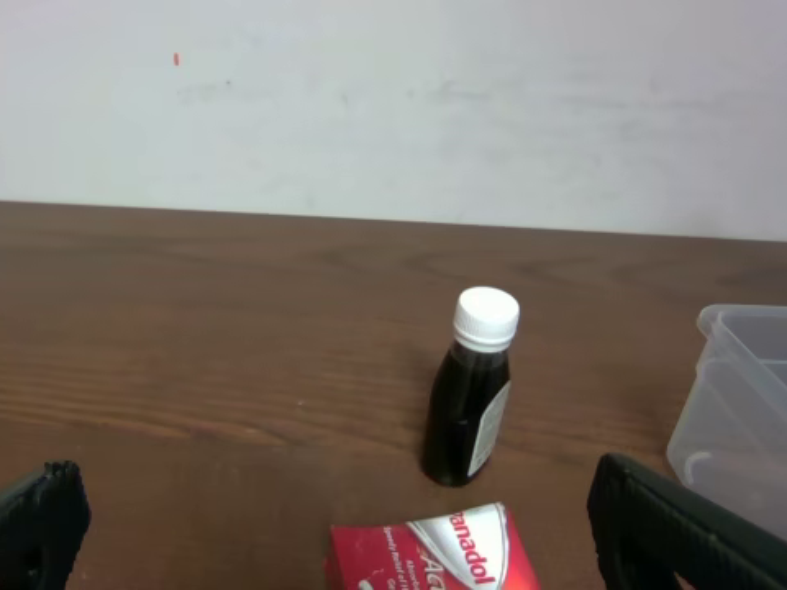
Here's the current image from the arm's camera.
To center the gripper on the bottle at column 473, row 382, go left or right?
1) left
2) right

2

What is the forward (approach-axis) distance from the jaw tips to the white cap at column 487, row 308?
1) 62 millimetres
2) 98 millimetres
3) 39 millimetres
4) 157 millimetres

4

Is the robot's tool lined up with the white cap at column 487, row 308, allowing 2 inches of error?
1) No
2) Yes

1

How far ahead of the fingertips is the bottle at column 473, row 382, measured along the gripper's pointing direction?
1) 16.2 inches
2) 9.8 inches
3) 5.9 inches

3

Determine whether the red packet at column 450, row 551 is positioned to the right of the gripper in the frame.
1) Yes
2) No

1

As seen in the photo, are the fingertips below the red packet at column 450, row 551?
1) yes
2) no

2

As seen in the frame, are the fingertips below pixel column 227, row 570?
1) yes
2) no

2

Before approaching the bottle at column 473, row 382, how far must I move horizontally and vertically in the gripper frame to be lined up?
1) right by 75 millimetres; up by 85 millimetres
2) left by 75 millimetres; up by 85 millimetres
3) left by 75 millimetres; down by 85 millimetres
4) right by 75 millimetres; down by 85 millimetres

4

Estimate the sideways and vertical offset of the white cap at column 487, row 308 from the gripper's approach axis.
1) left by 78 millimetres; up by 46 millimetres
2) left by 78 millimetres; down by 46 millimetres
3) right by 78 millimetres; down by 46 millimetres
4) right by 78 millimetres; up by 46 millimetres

3

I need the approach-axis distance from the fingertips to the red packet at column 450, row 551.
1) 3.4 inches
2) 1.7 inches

1

